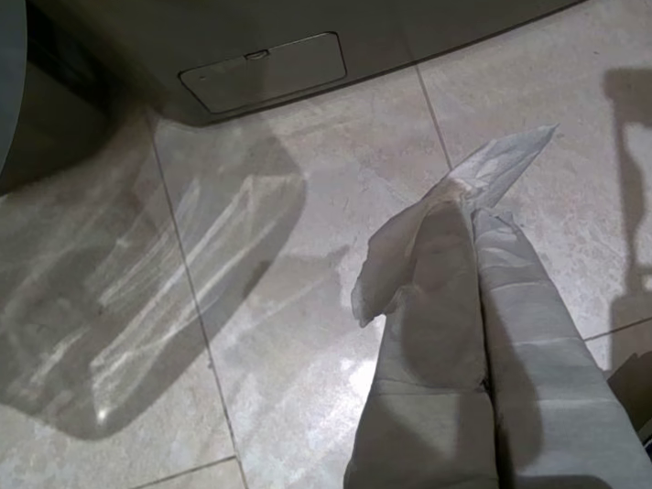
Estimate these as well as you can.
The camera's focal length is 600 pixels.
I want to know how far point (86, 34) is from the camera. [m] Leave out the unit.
0.498
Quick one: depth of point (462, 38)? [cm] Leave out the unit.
66.8
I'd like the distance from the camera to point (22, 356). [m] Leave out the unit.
0.700
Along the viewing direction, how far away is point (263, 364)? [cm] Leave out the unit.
66.4
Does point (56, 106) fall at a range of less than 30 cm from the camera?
No
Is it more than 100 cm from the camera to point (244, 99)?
No
